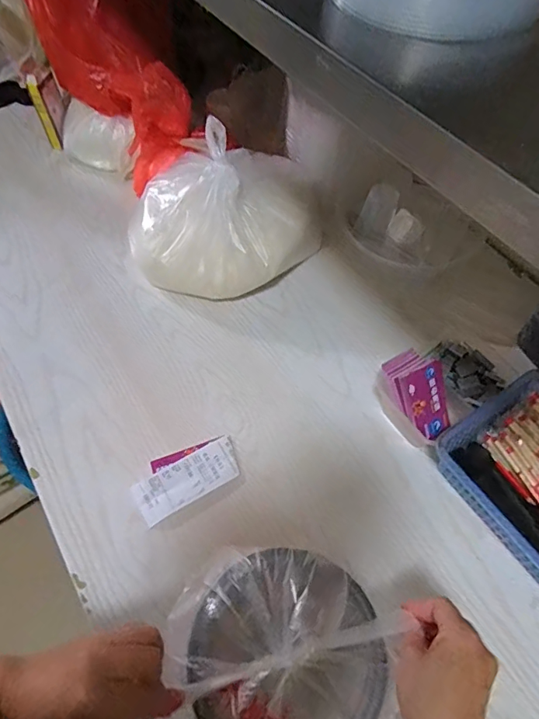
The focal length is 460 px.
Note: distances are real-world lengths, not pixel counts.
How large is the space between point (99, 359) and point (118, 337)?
44mm

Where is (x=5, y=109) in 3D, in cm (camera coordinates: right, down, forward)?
(-50.8, -48.3, 88.4)

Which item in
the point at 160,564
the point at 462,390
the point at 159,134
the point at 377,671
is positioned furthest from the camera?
the point at 159,134

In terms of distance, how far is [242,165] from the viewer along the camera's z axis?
26.37 inches

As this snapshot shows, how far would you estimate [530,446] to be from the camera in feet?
1.759

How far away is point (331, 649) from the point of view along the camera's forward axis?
375 millimetres

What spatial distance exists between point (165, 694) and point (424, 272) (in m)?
0.603

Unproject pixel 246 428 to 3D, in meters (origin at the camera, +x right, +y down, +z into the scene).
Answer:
(-0.030, 0.090, 0.595)

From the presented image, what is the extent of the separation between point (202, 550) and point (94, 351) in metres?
0.317

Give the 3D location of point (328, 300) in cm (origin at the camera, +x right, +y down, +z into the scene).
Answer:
(9.0, -9.1, 70.0)

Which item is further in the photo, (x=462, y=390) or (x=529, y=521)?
(x=462, y=390)

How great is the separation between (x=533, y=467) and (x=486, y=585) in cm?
14.2

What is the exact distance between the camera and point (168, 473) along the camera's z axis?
0.558 meters

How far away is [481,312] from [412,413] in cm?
21.1

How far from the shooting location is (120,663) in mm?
335

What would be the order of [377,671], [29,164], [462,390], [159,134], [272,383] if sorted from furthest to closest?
[29,164] → [159,134] → [272,383] → [462,390] → [377,671]

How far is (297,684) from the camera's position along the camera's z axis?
1.181ft

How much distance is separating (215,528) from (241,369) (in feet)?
0.713

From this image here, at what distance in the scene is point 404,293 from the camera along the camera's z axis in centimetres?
69.2

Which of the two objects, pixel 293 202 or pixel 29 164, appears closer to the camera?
pixel 293 202

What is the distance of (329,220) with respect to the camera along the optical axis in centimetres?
73.0

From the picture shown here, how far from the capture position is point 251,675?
1.184 ft

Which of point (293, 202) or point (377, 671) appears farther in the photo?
point (293, 202)
